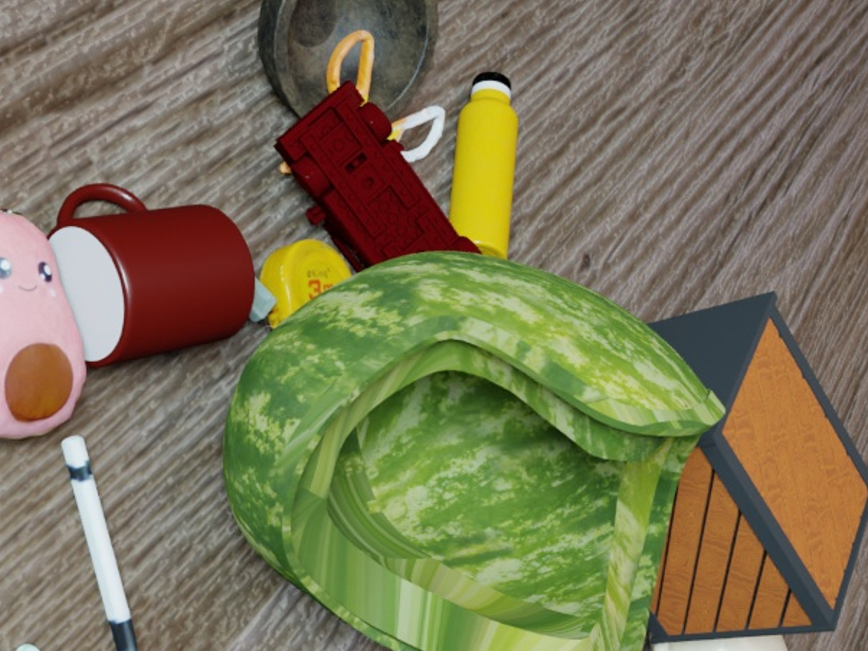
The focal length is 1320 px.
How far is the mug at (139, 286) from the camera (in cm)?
68.0
